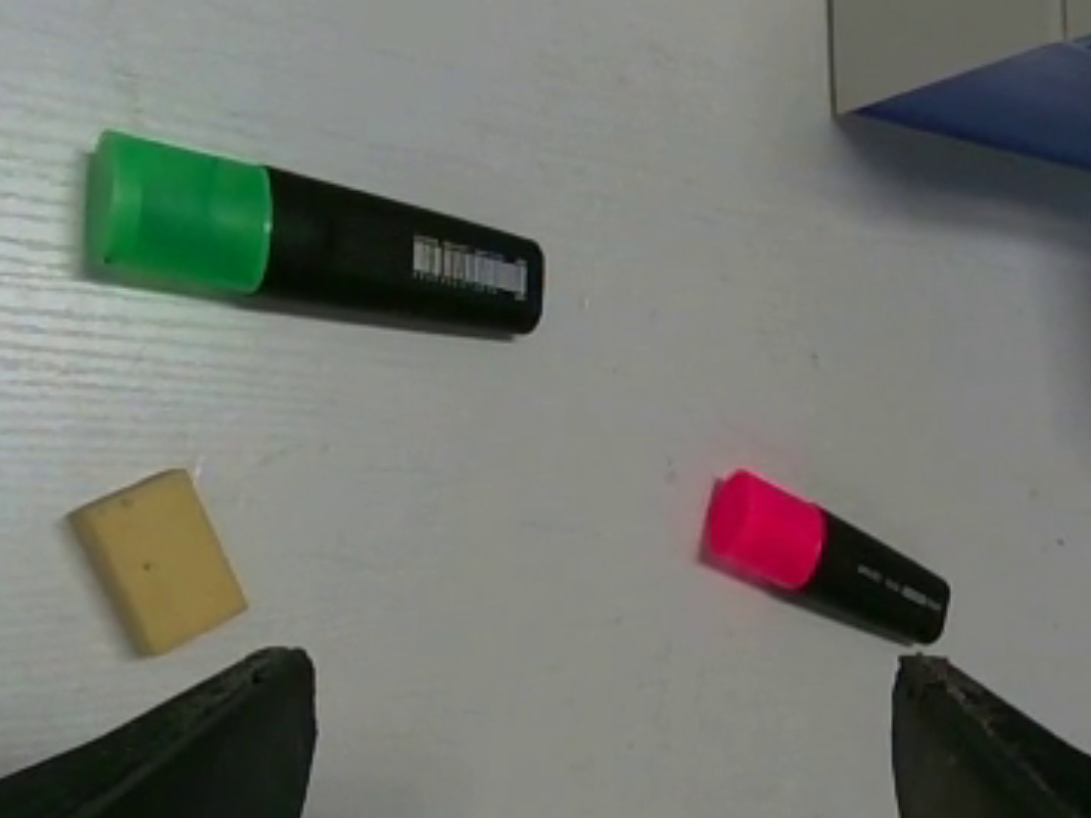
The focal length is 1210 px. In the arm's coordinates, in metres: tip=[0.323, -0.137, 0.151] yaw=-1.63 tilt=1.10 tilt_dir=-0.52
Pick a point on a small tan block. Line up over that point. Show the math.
Small tan block: pixel (148, 534)
Where the gripper would land: (184, 644)
Offset right in the image ≈ -0.012 m
Offset up in the image ≈ 0.022 m
Image right, in the arm's axes = (cos(yaw), sin(yaw)) = (cos(-1.63), sin(-1.63)) = (-0.059, -0.998)
Image up, in the arm's axes = (-sin(yaw), cos(yaw)) = (0.998, -0.059)
Move = offset right × image right + offset up × image up = -0.012 × (-0.059, -0.998) + 0.022 × (0.998, -0.059) = (0.023, 0.011) m
Goal = tip + move = (0.323, -0.137) + (0.023, 0.011) = (0.346, -0.126) m
Distance to move = √(0.023² + 0.011²) = 0.025 m
Lined up already (within 0.02 m)? 0.025 ≥ 0.02, so no
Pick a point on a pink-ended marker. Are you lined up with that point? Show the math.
Pink-ended marker: pixel (767, 534)
Where the gripper would land: (184, 644)
Offset right in the image ≈ 0.157 m
Offset up in the image ≈ 0.027 m
Image right, in the arm's axes = (cos(yaw), sin(yaw)) = (cos(-1.63), sin(-1.63)) = (-0.059, -0.998)
Image up, in the arm's axes = (-sin(yaw), cos(yaw)) = (0.998, -0.059)
Move = offset right × image right + offset up × image up = 0.157 × (-0.059, -0.998) + 0.027 × (0.998, -0.059) = (0.018, -0.158) m
Goal = tip + move = (0.323, -0.137) + (0.018, -0.158) = (0.341, -0.295) m
Distance to move = √(0.018² + (-0.158)²) = 0.159 m
Lined up (within 0.02 m)? 0.159 ≥ 0.02, so no
